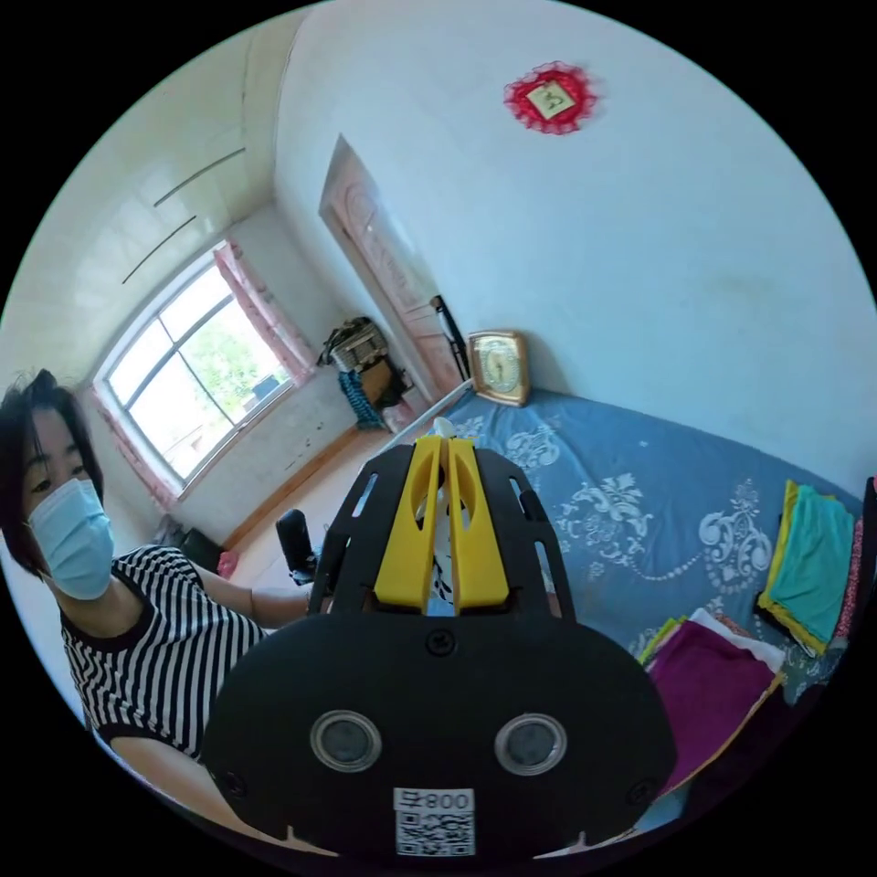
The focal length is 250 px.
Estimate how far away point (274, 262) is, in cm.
239.3
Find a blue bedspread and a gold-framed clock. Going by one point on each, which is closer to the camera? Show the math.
Blue bedspread: pixel (656, 522), depth ≈ 54.5 cm
Gold-framed clock: pixel (498, 357), depth ≈ 126.8 cm
Comparison: 54.5 < 126.8
Closer to the camera: blue bedspread
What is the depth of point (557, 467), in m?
0.87
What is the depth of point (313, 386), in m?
3.16
